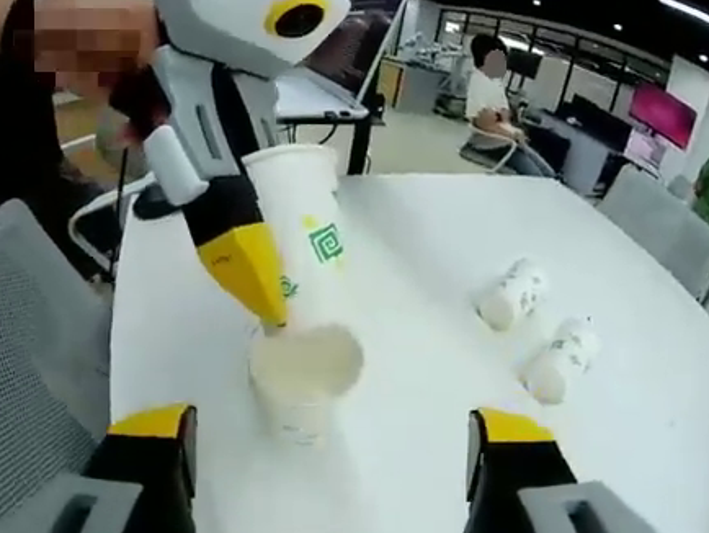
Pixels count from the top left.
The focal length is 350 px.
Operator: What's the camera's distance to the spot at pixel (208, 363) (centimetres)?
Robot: Estimated at 29.4cm.
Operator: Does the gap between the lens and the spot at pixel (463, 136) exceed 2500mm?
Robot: Yes
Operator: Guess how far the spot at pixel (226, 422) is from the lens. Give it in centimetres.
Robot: 25.2cm from the camera.
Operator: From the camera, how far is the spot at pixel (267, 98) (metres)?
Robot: It's about 0.170m away.
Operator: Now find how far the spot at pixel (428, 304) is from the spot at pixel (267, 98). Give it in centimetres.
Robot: The distance is about 31.7cm.
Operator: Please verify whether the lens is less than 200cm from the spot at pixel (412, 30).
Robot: No
